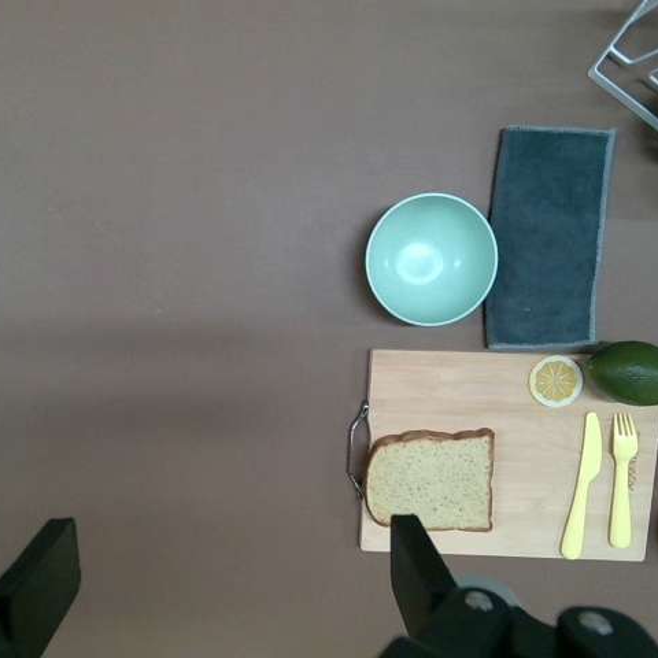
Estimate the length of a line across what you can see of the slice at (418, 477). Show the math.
Actual size ≈ 14.2 cm
Opposite edges: (365, 476), (491, 480)
Size in the image = √((491 − 365)² + (480 − 476)²) = 126 px
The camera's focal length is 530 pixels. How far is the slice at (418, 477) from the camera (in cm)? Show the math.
Depth = focal length × actual size ÷ size in the image = 530 × 14.2 ÷ 126 = 59.7 cm
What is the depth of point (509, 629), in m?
0.10
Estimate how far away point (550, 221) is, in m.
0.57
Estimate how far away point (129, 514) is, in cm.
62.4
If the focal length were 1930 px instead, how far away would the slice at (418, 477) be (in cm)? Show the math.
Depth = focal length × actual size ÷ size in the image = 1930 × 14.2 ÷ 126 = 217.5 cm
